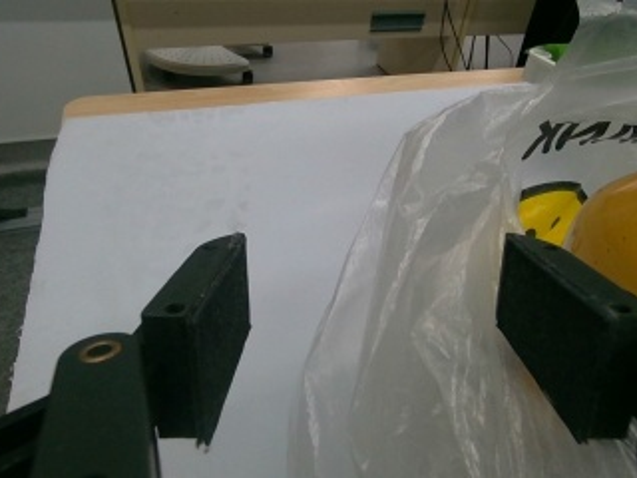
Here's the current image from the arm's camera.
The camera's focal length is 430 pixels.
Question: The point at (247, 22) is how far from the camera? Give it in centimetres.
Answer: 136.5 cm

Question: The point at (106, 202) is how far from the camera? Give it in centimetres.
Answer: 30.8 cm

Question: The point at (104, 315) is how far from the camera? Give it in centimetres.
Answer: 23.7 cm

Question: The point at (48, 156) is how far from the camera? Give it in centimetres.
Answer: 136.7 cm

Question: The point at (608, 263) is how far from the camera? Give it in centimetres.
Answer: 11.5 cm

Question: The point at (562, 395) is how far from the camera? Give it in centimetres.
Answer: 7.4 cm

